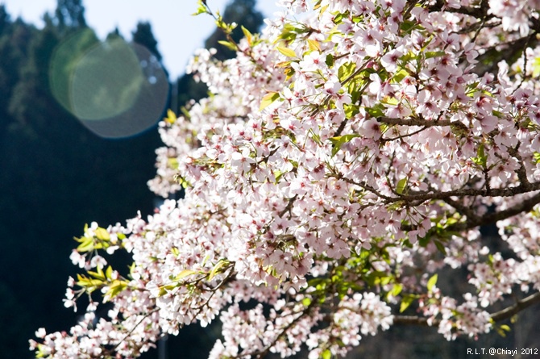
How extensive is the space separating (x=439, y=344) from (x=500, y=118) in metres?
10.6

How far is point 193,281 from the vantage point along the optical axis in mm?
2477

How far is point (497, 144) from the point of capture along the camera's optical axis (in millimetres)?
2047

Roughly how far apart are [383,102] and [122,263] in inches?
554

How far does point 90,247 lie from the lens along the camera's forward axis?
3.30 m

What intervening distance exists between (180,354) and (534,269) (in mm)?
11638

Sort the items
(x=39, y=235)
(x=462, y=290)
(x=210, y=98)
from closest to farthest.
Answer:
(x=210, y=98) < (x=462, y=290) < (x=39, y=235)

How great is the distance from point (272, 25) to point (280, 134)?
862 millimetres

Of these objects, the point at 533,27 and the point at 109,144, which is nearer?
the point at 533,27

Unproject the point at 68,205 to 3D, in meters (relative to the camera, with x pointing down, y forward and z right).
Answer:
(0.73, 16.72, -5.73)

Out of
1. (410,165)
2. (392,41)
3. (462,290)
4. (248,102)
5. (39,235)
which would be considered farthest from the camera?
(39,235)

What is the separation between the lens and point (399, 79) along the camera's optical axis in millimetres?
2000

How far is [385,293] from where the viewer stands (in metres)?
3.97

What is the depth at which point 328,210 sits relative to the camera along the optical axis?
2215mm

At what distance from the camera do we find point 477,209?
4.82m

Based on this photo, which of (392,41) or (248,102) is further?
(248,102)

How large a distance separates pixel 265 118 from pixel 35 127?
17353mm

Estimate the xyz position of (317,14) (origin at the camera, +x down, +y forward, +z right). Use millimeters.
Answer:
(-702, 2504, 205)

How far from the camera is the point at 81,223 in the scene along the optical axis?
54.0 ft

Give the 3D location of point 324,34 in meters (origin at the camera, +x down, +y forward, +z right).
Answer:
(-0.67, 2.73, 0.25)

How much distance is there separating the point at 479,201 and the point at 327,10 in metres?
2.90

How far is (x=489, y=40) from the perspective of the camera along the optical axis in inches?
190

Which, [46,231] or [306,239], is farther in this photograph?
[46,231]
